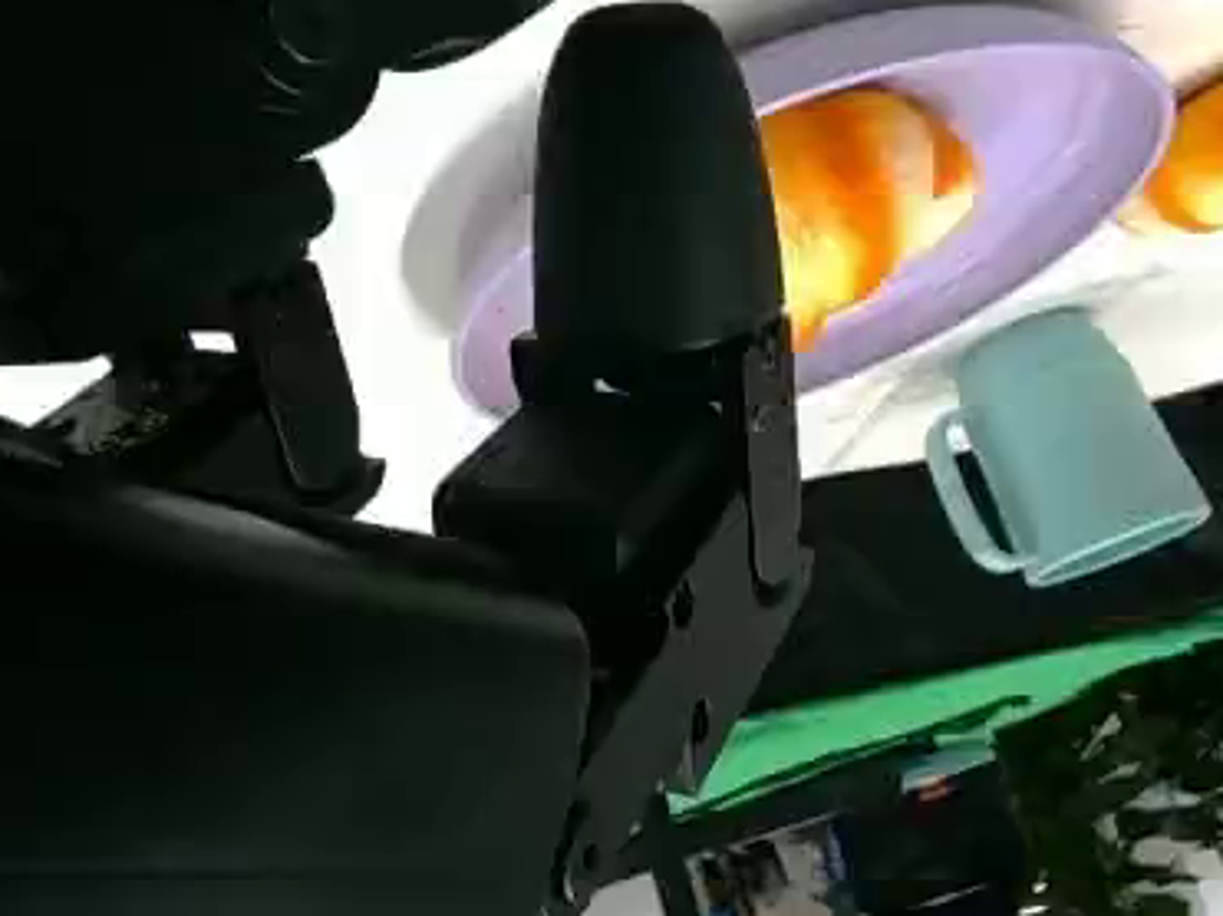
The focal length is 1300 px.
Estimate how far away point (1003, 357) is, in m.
0.53
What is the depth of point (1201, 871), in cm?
376.9
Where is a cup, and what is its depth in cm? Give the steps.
Position in the image: (1089, 479)
Opposite edges: (943, 507), (1149, 403)
Apparent size = sqrt((1149 - 943)^2 + (507 - 403)^2) = 231 px
Actual size: about 9.3 cm
Distance = focal length * actual size / apparent size = 1300 * 9.3 / 231 = 52.3 cm
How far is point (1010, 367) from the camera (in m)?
0.53
